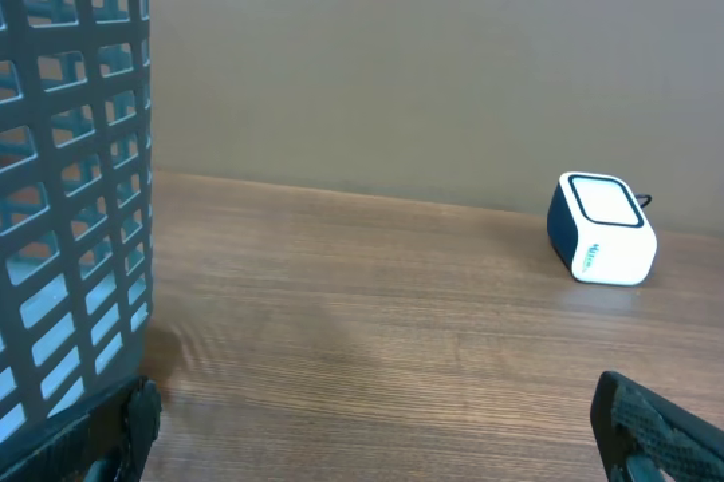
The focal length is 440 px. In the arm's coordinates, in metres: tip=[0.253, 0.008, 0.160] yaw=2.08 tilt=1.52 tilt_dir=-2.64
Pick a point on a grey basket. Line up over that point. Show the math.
Grey basket: pixel (48, 141)
Spot straight below the gripper: below the picture
Offset right in the picture: about -0.133 m
Offset up in the picture: about 0.103 m
Picture right, in the arm's axes = (cos(yaw), sin(yaw)) = (cos(2.08), sin(2.08)) = (-0.487, 0.873)
Picture up, in the arm's axes = (-sin(yaw), cos(yaw)) = (-0.873, -0.487)
Move = offset right * picture right + offset up * picture up = -0.133 * (-0.487, 0.873) + 0.103 * (-0.873, -0.487) = (-0.025, -0.166) m
New position = tip + move = (0.253, 0.008) + (-0.025, -0.166) = (0.228, -0.158) m
Distance to move = sqrt((-0.025)^2 + (-0.166)^2) = 0.168 m
Already lined up (within 0.02 m)? 0.168 >= 0.02, so no
